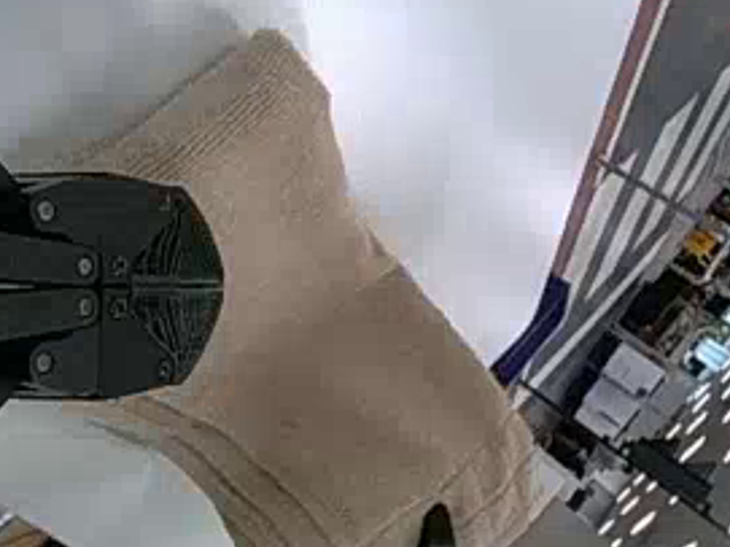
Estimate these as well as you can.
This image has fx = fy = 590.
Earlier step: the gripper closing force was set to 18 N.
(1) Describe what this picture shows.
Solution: A black gripper is over a tan piece of cloth on a white surface, with cluttered shelves and white boxes in the background.
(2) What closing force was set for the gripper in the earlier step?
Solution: 18 N
(3) Looking at this photo, what's the depth of the spot at pixel (x=523, y=489)?
Solution: Approx. 14.1 in.
(4) If I'm looking through this camera, how far away is the spot at pixel (x=715, y=87)?
Solution: Approx. 173.3 in.
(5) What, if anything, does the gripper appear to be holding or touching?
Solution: Nothing clearly held; it's over tan cloth
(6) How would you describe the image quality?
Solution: The image is bright but soft and low in detail, with a blurry background.
(7) Which is closer to where the photo was taken from, the spot at pixel (x=68, y=211) or the towel seen at (x=316, y=357)?
Solution: The spot at pixel (x=68, y=211).
